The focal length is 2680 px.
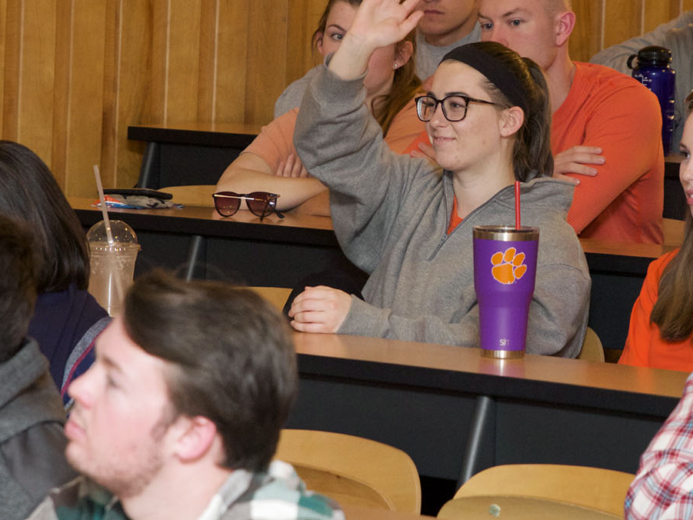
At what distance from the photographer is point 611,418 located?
4.35 metres

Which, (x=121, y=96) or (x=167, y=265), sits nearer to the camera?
(x=167, y=265)

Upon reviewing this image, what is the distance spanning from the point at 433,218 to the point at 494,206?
8.1 inches

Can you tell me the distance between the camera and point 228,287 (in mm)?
2515

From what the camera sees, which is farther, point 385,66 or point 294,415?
point 385,66

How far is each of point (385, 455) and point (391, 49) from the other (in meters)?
3.84

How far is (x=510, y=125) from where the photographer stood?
567 cm

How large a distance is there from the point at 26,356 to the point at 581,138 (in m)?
4.09

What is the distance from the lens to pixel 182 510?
247 cm

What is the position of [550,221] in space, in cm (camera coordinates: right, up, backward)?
(42, 8, -548)

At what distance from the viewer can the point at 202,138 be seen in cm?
910

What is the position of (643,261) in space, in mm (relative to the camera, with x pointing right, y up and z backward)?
(652, -4, -5878)

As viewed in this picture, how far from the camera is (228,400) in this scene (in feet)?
7.88

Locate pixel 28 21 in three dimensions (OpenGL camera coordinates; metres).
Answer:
(-1.00, 0.75, -8.44)

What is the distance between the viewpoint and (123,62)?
364 inches

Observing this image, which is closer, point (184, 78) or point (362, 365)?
point (362, 365)

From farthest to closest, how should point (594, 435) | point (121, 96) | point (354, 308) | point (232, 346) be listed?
point (121, 96)
point (354, 308)
point (594, 435)
point (232, 346)

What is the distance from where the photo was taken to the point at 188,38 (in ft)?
31.7

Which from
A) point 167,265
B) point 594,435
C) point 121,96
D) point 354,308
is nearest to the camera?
point 594,435

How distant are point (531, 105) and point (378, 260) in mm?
556

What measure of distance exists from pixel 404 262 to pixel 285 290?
1.95 feet

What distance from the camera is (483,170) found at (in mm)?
5675

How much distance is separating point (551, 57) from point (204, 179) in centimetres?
238
